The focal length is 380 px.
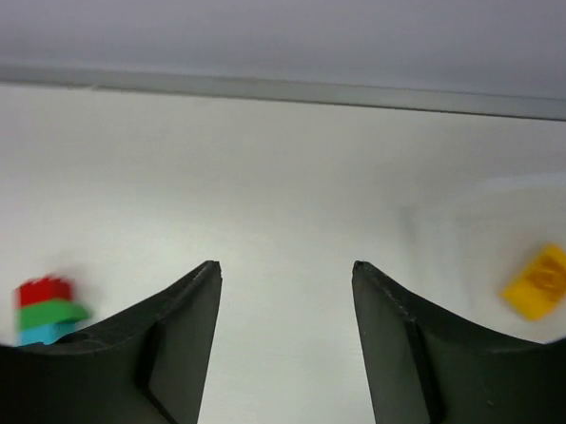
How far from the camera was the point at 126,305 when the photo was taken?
338 mm

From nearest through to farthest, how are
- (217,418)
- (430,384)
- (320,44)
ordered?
1. (430,384)
2. (217,418)
3. (320,44)

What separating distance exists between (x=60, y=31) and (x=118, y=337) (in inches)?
16.34

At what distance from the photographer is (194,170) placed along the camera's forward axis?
36.8 centimetres

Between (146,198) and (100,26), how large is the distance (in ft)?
0.559

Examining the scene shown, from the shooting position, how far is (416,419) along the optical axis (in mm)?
73

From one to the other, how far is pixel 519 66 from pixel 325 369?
12.10 inches

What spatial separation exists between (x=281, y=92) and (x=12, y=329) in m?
0.342

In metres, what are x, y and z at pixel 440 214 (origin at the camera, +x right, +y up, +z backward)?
(0.140, -0.002, -0.330)

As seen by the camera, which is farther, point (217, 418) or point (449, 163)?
point (449, 163)

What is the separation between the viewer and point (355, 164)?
13.87 inches

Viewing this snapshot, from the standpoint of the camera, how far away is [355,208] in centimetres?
34.1

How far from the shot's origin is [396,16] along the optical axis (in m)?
0.290

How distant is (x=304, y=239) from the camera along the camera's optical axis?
1.109ft

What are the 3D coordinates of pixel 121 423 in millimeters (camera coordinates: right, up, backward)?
(-29, -38, -66)

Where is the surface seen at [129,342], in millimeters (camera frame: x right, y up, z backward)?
(-29, -24, -69)

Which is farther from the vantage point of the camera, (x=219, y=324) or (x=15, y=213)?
(x=15, y=213)

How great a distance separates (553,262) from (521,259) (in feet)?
0.078

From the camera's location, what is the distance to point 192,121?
383 mm

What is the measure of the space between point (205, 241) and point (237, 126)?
11.9 cm

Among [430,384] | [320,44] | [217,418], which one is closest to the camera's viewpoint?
[430,384]

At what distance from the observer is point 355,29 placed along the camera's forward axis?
31.2cm

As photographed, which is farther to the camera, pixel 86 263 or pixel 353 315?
pixel 86 263
